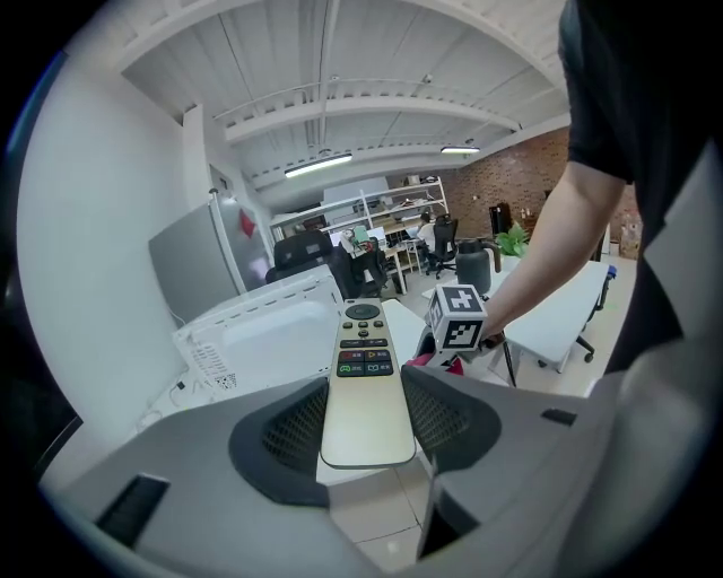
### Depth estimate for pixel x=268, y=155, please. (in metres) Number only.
2.15

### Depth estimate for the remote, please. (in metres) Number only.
0.10

